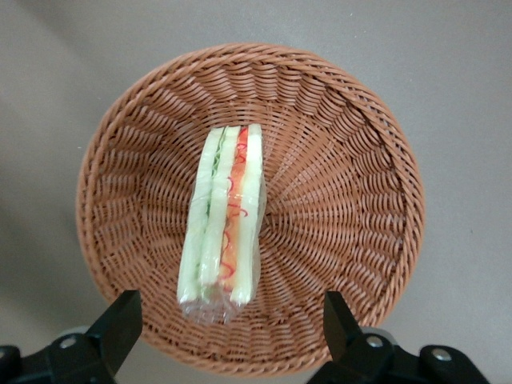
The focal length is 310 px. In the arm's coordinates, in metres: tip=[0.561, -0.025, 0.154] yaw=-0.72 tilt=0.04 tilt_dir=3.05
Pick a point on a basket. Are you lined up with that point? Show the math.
Basket: pixel (336, 160)
Going straight down, the gripper lands at: (240, 265)
Error right in the picture ≈ 0.083 m
Error up in the picture ≈ 0.060 m
Picture right, in the arm's axes = (cos(yaw), sin(yaw)) = (cos(-0.72), sin(-0.72)) = (0.752, -0.659)
Picture up, in the arm's axes = (-sin(yaw), cos(yaw)) = (0.659, 0.752)
Move = error right × picture right + error up × picture up = 0.083 × (0.752, -0.659) + 0.060 × (0.659, 0.752) = (0.102, -0.010) m
Goal = tip + move = (0.561, -0.025) + (0.102, -0.010) = (0.663, -0.035) m
Length of the move = √(0.102² + (-0.010)²) = 0.102 m
Lined up (within 0.02 m)? 0.102 ≥ 0.02, so no
